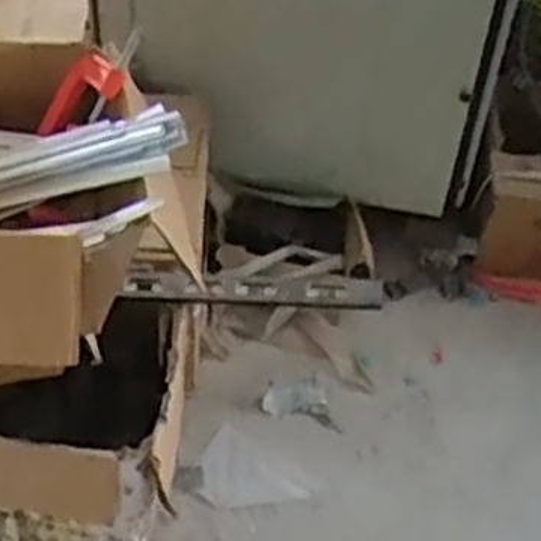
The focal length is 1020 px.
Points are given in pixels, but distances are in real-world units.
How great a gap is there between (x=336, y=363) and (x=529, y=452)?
0.395 m

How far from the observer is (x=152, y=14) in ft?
6.089

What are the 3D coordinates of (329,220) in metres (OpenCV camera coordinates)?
(0.115, -0.098, 2.028)

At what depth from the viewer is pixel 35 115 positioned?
137.5 centimetres

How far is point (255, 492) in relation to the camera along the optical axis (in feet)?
5.721

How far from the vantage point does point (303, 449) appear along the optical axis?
5.881 feet

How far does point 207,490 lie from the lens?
5.633 feet

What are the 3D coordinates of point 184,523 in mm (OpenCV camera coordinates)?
(-144, 424, 1686)

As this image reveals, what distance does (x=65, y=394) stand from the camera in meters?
1.516

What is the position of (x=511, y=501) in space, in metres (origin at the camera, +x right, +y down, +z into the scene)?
(0.393, 0.378, 1.694)

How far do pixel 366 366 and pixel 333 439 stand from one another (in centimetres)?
18.5

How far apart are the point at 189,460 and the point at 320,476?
0.230 meters

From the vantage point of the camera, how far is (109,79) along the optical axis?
1290mm

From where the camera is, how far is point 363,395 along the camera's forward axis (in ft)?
6.202

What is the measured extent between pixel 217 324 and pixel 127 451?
63.4cm

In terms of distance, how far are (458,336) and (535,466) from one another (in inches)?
13.58

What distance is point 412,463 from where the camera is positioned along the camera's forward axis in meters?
1.735
